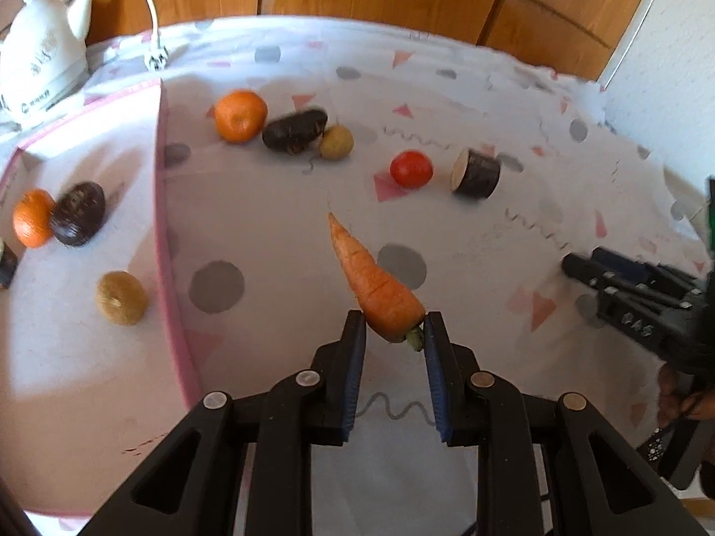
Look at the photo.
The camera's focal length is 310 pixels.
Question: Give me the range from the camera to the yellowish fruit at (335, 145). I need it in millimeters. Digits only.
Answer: 208

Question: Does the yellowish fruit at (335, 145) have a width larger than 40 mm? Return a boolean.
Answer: False

